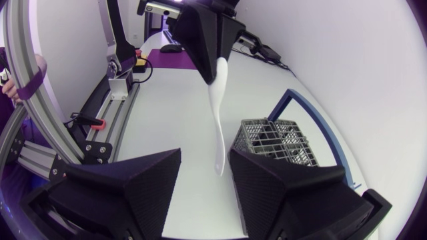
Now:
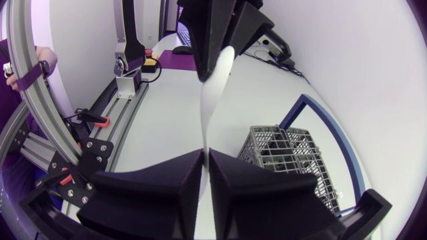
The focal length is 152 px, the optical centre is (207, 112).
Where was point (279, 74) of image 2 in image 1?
[265, 68]
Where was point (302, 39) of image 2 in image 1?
[287, 34]
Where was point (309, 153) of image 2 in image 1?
[297, 142]
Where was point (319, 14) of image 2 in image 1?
[304, 9]
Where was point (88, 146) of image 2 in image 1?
[87, 149]
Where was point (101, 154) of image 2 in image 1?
[101, 156]
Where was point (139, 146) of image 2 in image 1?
[136, 145]
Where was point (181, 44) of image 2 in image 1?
[168, 42]
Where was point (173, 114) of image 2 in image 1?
[165, 112]
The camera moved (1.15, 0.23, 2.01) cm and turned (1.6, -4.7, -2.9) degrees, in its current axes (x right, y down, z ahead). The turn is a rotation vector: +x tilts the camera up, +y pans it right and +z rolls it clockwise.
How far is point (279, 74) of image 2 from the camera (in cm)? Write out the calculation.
Same point in image 1: (265, 68)
Lens distortion: too large to triangulate
Estimated depth ≈ 80.5 cm
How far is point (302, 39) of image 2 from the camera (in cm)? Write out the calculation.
Same point in image 1: (287, 34)
Lens distortion: too large to triangulate
Estimated depth ≈ 83.7 cm
